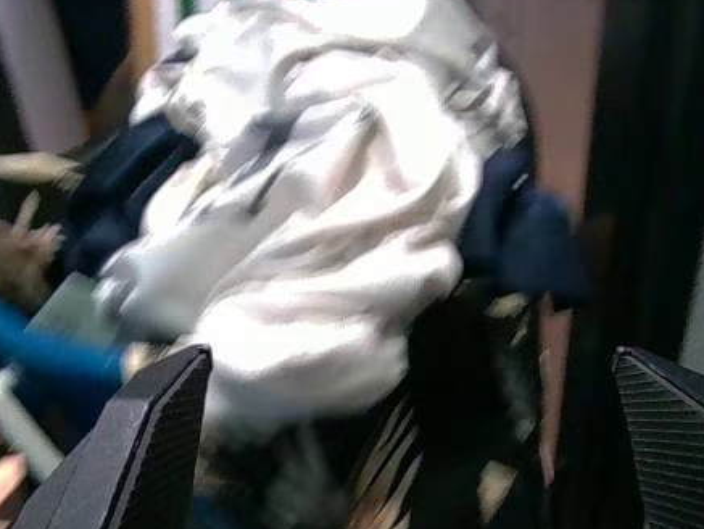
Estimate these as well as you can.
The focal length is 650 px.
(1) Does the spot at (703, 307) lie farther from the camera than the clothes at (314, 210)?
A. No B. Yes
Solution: B
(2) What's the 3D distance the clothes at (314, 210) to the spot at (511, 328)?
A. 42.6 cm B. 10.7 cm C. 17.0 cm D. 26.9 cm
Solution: B
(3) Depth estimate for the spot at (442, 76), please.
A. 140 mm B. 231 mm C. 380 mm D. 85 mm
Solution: C
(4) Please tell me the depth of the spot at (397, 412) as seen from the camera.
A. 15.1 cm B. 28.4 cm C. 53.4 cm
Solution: B
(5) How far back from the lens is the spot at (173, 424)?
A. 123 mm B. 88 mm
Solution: B
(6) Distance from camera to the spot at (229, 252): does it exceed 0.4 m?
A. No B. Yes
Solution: A
